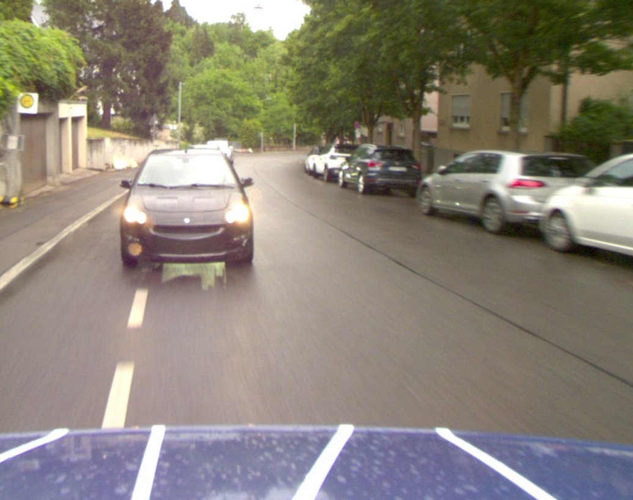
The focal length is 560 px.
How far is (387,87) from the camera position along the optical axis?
23.2 m

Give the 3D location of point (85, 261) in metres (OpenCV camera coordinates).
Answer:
(-3.26, 0.22, 7.41)

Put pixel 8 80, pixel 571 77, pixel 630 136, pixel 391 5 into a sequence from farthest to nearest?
pixel 630 136, pixel 571 77, pixel 391 5, pixel 8 80

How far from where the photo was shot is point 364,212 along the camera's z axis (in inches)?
557

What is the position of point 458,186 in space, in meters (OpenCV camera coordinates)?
(2.47, -1.28, 11.64)

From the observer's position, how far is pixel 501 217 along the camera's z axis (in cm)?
1042

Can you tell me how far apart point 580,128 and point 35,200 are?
15679mm

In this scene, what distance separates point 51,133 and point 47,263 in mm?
10415

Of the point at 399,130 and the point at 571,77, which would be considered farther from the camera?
the point at 399,130

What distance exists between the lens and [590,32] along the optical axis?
12723 millimetres

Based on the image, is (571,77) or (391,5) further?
(571,77)

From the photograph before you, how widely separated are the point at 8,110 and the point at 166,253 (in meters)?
6.62

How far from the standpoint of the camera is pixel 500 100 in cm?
2376

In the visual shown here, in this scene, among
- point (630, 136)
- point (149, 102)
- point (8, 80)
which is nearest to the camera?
point (8, 80)

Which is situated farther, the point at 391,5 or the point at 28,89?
the point at 391,5

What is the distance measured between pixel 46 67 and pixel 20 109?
2.83m

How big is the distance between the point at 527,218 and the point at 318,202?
22.0ft

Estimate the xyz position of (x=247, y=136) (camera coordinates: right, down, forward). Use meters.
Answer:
(-10.18, -15.78, 77.71)

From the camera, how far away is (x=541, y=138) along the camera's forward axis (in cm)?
2139

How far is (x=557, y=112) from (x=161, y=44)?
26876 mm

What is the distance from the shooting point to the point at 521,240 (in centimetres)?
1152

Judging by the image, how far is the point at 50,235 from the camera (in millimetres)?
9074

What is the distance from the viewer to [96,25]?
37.0 meters
